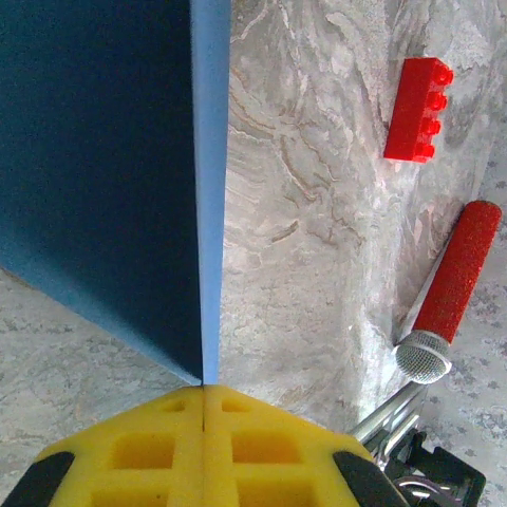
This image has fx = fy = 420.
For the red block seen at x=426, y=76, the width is 0.029 metres.
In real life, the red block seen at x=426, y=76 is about 0.064 metres long.
